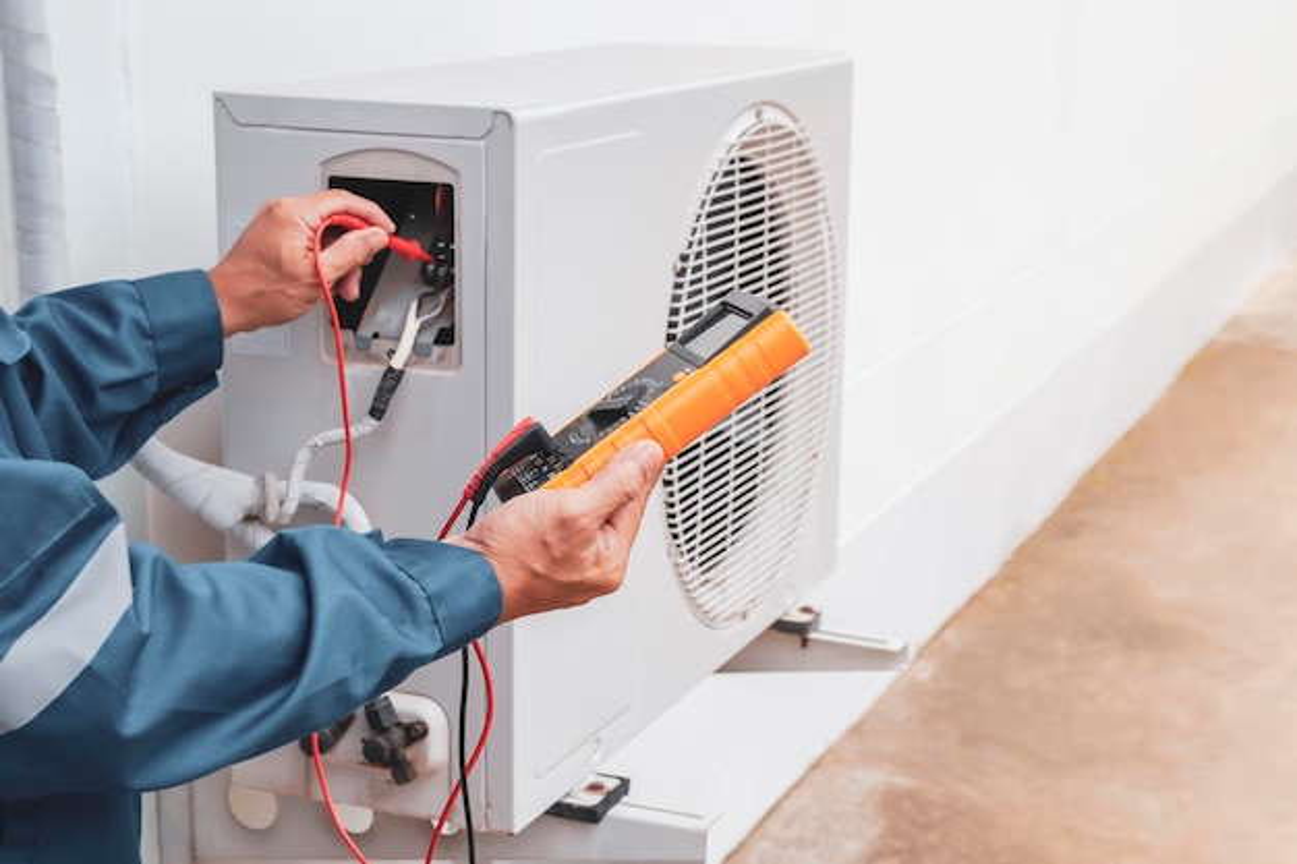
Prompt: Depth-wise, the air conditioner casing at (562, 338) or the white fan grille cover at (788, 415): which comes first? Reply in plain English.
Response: Between the air conditioner casing at (562, 338) and the white fan grille cover at (788, 415), the one that comes first in depth is the air conditioner casing.

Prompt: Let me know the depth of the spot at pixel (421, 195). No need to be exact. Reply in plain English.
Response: The spot at pixel (421, 195) lies at roughly 6 feet from the camera.

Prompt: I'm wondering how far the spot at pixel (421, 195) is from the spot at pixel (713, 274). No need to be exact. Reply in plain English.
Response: A string stretched from the spot at pixel (713, 274) to the spot at pixel (421, 195) would measure 1 foot.

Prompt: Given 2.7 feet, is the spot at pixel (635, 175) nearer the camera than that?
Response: No

